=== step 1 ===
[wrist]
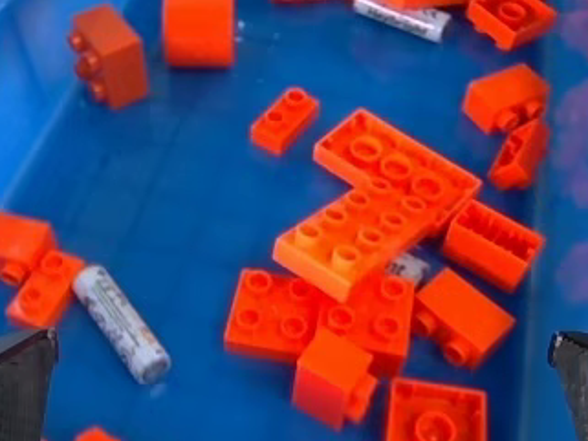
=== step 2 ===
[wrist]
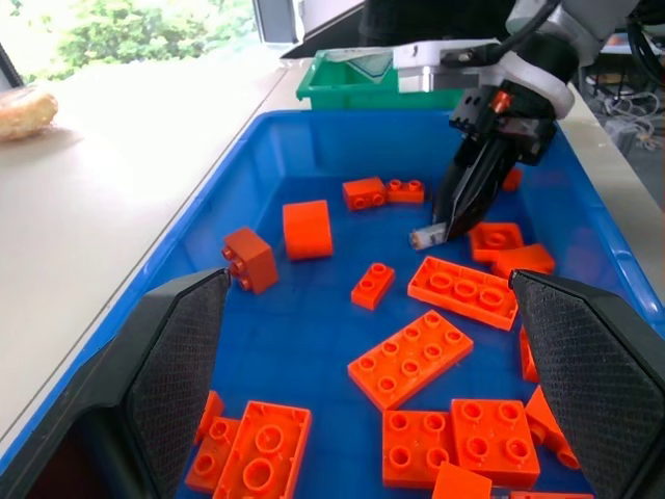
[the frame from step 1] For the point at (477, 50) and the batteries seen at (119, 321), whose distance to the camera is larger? point at (477, 50)
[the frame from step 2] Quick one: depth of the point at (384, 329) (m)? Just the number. 0.230
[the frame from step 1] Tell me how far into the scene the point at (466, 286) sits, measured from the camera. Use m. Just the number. 0.249
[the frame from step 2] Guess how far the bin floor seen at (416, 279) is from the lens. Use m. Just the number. 0.244
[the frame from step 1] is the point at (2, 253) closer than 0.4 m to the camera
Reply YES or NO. YES.
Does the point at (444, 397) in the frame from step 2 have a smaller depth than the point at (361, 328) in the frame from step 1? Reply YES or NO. YES.
